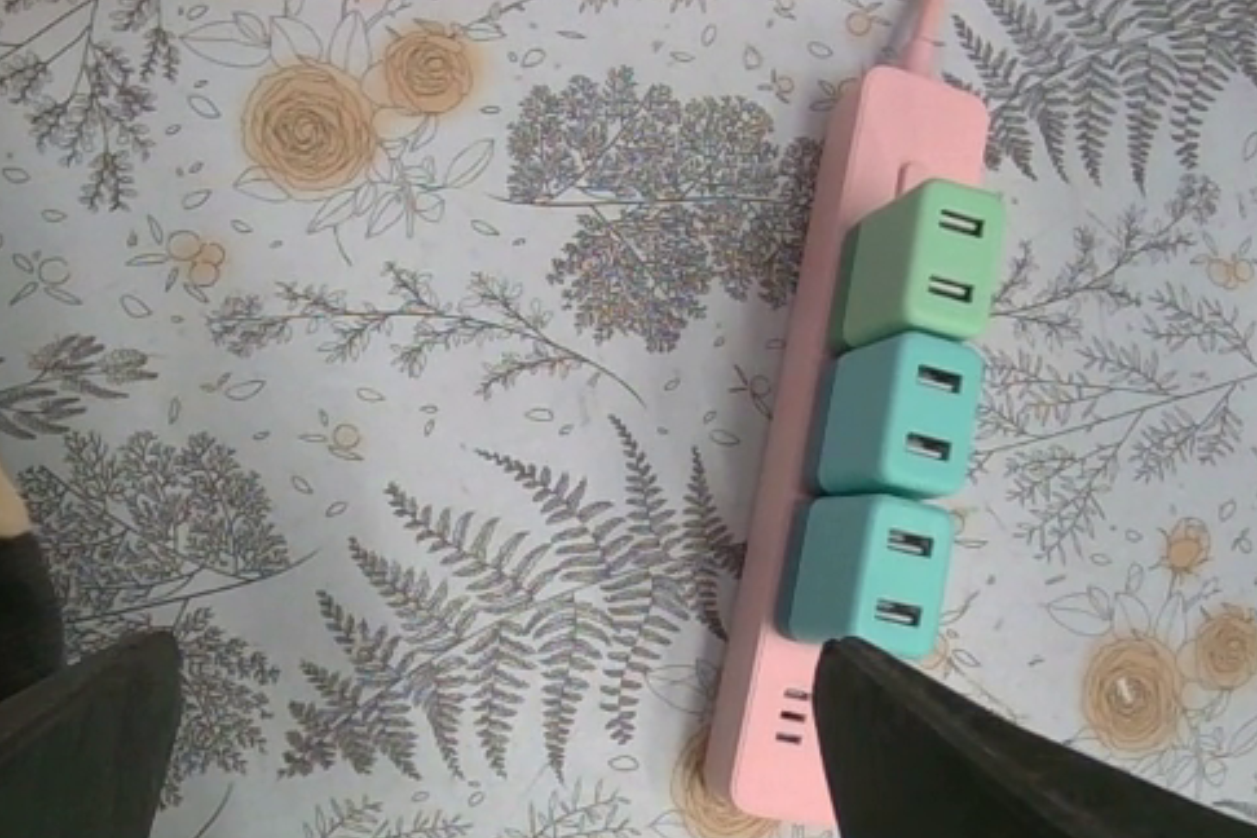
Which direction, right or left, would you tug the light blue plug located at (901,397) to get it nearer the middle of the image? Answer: left
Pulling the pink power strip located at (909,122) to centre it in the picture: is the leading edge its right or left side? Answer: left
